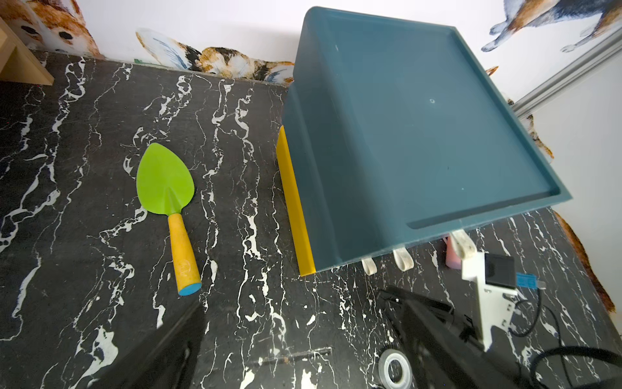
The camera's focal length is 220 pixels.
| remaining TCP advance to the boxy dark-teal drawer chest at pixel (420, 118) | 11.9cm |
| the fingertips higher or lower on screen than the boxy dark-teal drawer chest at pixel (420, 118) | lower |
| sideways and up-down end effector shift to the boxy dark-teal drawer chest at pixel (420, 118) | right 9.5cm, up 5.7cm |
